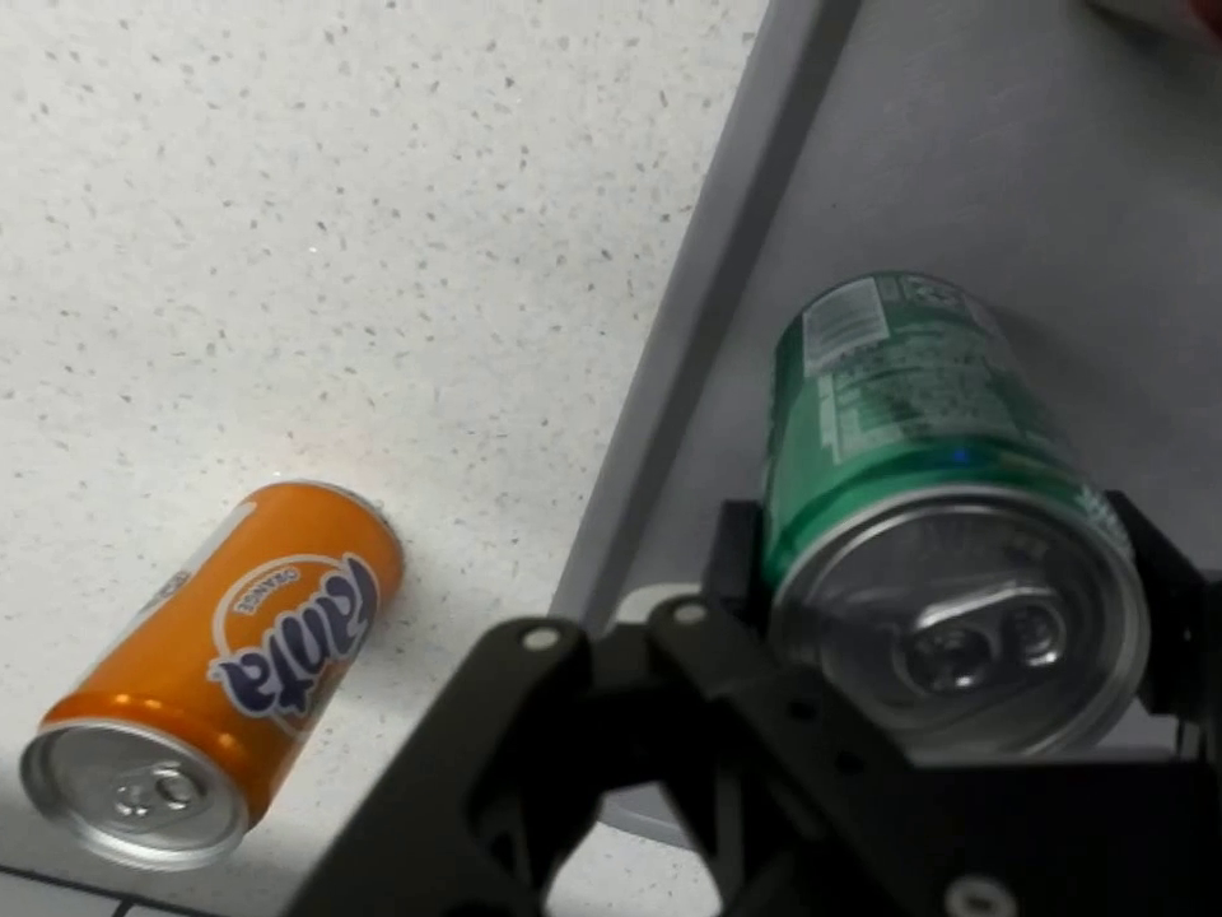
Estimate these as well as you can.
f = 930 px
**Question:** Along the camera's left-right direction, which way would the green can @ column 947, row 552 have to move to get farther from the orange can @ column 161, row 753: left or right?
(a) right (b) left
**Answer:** a

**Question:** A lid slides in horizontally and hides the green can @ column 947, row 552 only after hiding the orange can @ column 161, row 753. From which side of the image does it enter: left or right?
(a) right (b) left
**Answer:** b

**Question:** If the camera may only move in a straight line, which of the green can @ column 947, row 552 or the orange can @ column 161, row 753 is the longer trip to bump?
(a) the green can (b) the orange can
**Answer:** b

